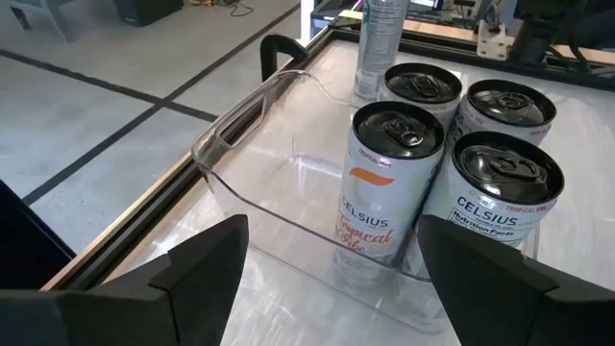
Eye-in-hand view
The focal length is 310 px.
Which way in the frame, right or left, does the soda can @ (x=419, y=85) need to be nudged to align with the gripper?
left

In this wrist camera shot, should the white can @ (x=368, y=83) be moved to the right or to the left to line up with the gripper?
left

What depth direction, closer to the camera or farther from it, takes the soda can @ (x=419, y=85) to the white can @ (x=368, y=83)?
farther

